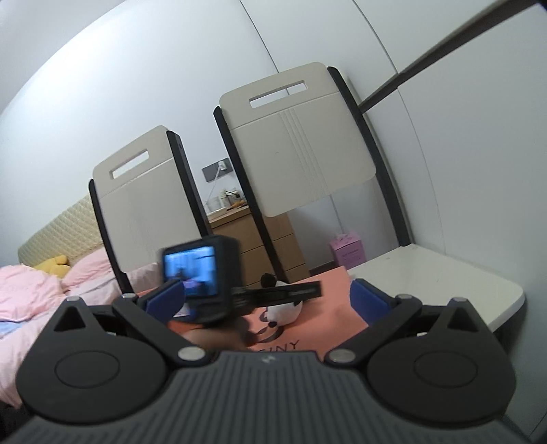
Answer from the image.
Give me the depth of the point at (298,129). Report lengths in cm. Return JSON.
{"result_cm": 57.3}
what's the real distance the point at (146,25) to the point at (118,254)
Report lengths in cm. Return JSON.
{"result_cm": 175.3}
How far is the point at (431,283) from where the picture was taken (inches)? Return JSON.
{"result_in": 13.9}
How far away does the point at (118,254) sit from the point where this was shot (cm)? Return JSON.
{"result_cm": 64.3}
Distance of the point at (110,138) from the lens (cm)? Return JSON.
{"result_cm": 142.7}
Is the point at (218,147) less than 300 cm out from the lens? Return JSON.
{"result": true}
